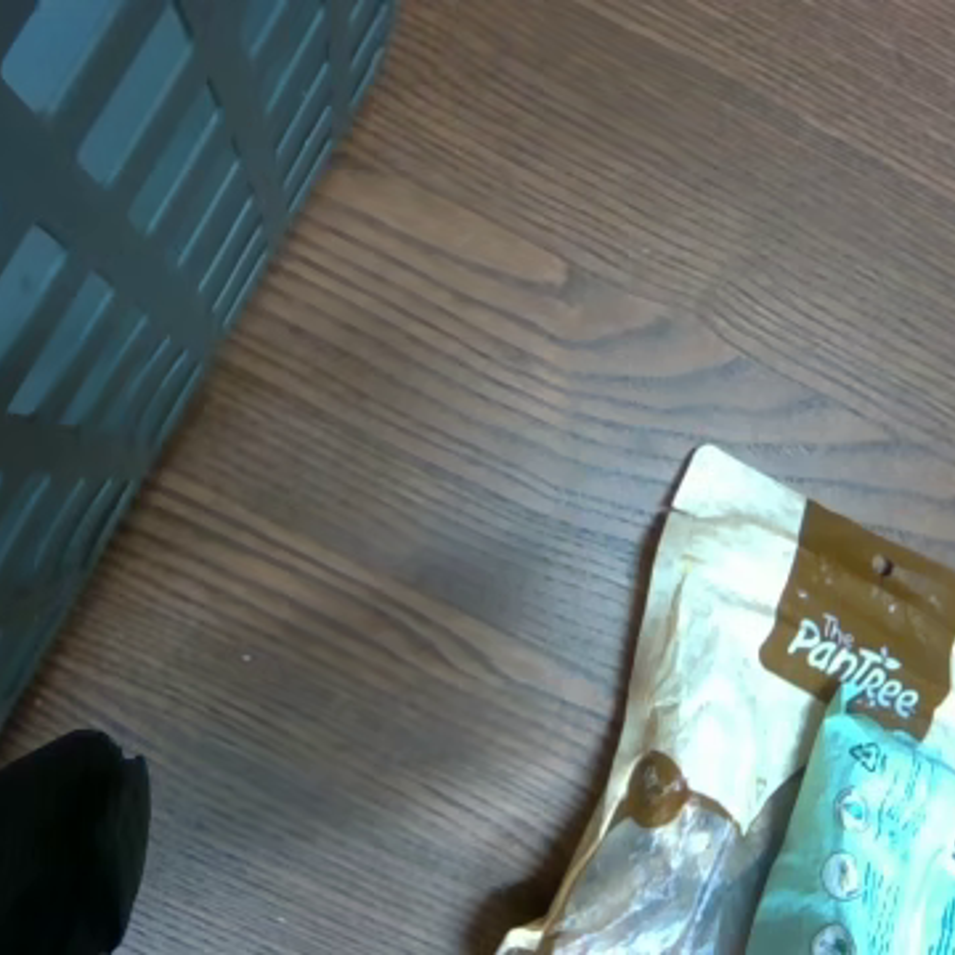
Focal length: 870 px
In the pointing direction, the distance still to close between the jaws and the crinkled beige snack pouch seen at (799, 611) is 16.3 centimetres.
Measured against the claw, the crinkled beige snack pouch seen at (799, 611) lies right.
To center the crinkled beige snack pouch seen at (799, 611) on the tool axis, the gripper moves 8.2 centimetres right and 9.0 centimetres down.
